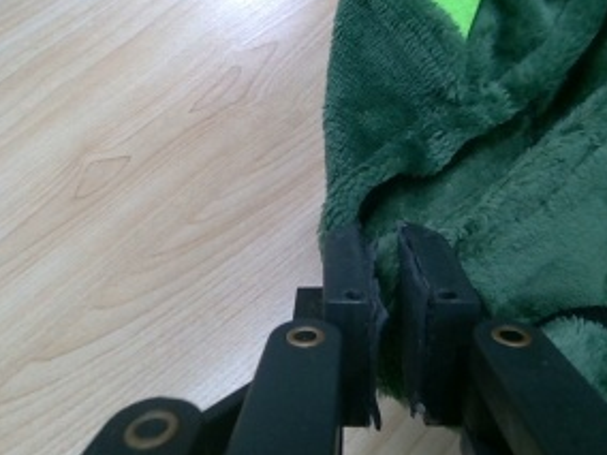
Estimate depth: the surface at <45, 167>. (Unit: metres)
0.231

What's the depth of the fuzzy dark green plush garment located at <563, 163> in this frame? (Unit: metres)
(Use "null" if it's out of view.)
0.102

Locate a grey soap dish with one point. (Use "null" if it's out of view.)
null

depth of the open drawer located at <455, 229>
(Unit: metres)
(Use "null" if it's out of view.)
null

